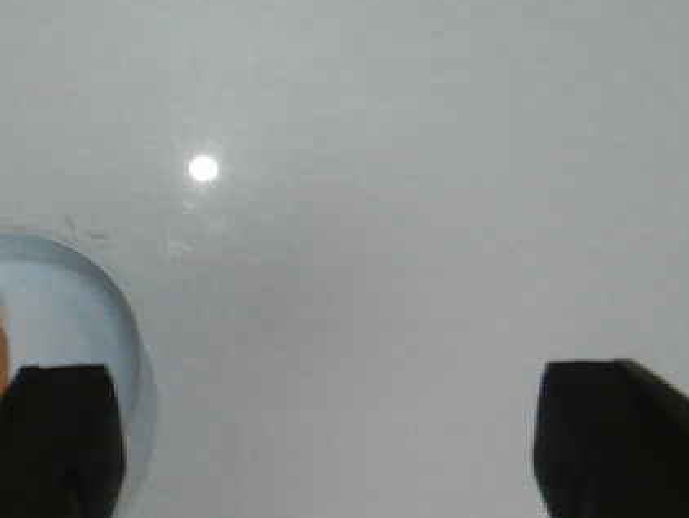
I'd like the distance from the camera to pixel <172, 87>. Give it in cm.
about 52 cm
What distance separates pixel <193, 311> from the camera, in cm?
about 47 cm
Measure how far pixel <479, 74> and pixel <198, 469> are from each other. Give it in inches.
about 12 in
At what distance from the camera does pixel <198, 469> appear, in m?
about 0.44 m
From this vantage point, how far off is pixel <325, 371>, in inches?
about 18 in
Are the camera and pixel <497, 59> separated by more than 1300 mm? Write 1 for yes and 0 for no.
0
